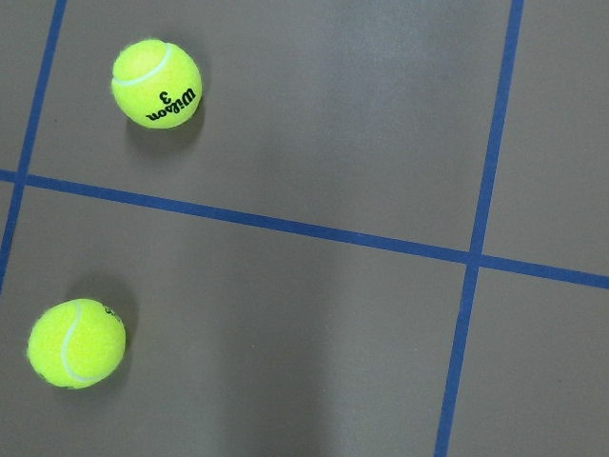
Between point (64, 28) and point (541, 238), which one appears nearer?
point (541, 238)

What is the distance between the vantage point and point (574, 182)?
360mm

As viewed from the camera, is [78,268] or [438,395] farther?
[78,268]

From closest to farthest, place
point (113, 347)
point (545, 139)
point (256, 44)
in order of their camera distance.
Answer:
point (113, 347) < point (545, 139) < point (256, 44)

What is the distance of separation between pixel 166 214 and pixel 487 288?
28.0cm

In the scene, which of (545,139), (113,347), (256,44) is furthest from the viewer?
(256,44)

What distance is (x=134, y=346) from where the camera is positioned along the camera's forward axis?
381 mm

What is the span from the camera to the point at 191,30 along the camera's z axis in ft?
1.285

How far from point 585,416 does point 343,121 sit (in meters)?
0.311

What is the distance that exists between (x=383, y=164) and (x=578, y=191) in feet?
0.523

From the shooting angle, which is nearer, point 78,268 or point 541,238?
point 541,238

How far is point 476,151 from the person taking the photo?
1.204 ft

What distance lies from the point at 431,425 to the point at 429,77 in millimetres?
290

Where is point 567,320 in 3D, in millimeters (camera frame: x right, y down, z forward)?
(213, 76, 355)

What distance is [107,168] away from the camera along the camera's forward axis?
0.391m

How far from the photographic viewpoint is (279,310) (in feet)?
1.225

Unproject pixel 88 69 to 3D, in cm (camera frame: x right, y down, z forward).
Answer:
(-19.7, -14.3, 39.8)

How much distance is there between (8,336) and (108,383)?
10.2 cm

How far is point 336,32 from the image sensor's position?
1.251ft

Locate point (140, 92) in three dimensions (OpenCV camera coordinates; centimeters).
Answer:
(-12.3, -10.1, 32.9)

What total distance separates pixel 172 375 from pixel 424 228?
249 millimetres

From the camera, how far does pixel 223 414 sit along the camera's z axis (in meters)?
0.373

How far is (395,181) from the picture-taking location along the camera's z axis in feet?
1.217
